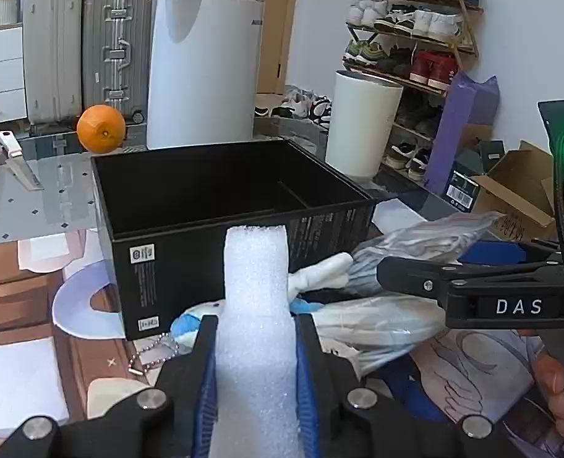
the white foam block at (258, 349) observed depth: 11.2 cm
the white-and-blue plush toy at (310, 278)–the white foam block at (258, 349) distance: 9.1 cm
the white-and-blue plush toy at (310, 278) distance from lens: 20.0 cm
the point at (318, 29) range from camera: 230.5 cm
the point at (219, 398) range from camera: 10.6 cm
range delta the point at (493, 47) minus the point at (339, 322): 117.0 cm
depth to the point at (448, 128): 141.9 cm
